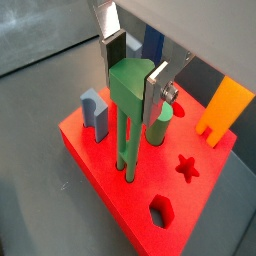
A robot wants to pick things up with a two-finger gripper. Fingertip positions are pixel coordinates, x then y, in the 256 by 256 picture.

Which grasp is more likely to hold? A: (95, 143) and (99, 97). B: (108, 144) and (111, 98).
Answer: A

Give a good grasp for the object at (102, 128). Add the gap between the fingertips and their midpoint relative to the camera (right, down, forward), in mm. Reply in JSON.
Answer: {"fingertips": [[79, 138], [110, 102]], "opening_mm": 73, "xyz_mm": [-47, -10, 251]}

